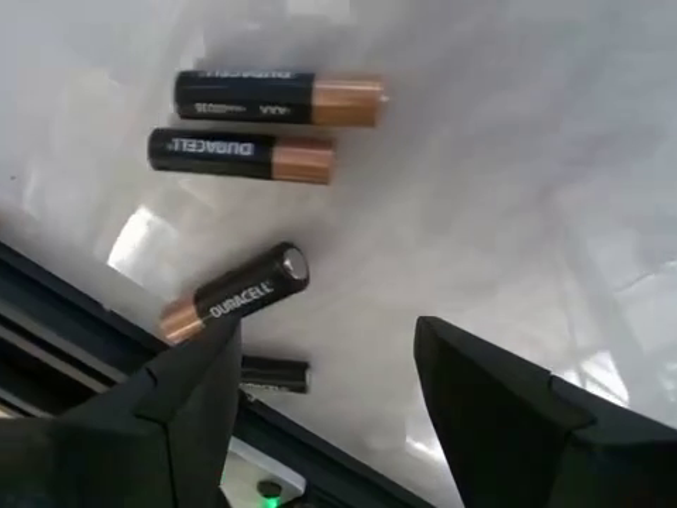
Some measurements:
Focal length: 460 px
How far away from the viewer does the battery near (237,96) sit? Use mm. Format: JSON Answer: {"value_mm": 93}
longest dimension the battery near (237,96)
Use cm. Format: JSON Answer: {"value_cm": 4}
